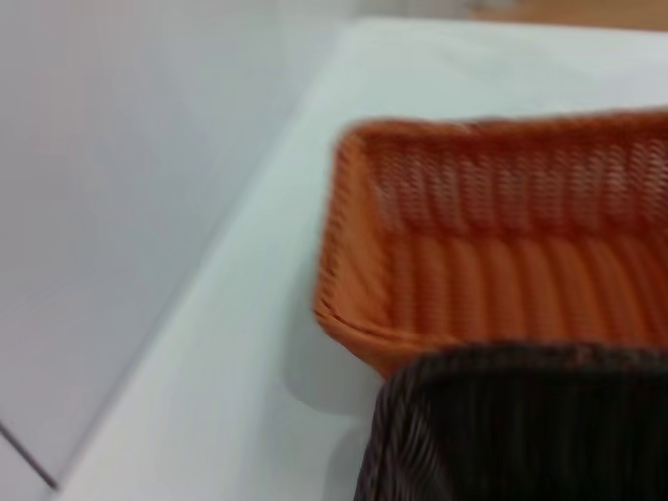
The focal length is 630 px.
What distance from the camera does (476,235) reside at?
50.7cm

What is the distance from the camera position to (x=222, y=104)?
0.540 m

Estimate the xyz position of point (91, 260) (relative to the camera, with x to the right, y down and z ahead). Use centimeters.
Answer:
(-15.0, 0.5, 40.7)

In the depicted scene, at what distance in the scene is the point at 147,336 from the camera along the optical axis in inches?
18.99

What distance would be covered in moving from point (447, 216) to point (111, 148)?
0.839 feet

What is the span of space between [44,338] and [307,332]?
0.595 ft

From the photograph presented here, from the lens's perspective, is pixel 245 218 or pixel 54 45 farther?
pixel 245 218

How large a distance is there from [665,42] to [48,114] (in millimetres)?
625

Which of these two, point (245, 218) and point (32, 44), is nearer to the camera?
point (32, 44)

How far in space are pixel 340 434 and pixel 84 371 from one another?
0.564 ft

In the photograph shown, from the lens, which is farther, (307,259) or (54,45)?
(307,259)

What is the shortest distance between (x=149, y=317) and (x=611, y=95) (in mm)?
481

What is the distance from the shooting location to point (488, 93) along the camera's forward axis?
658mm

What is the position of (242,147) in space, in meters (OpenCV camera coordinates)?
(-0.078, -0.098, 0.590)

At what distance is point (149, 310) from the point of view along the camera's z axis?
18.99 inches

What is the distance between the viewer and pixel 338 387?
1.442 ft

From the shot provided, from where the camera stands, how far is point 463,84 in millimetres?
676

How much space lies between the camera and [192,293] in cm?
51.5

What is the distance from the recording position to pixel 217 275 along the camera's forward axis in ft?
1.728

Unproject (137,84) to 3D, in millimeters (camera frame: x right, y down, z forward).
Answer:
(-126, -113, 426)

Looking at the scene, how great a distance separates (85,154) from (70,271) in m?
0.072
